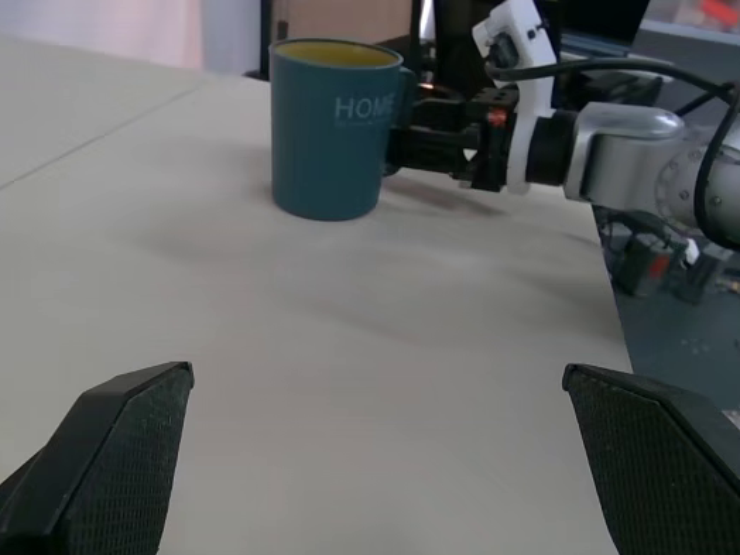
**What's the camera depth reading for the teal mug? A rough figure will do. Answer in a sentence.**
From where the picture was taken, the teal mug is about 32 cm away.

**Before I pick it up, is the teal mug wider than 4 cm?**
Yes

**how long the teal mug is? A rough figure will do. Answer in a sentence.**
The true length of the teal mug, not its pixel size, is 12 cm.

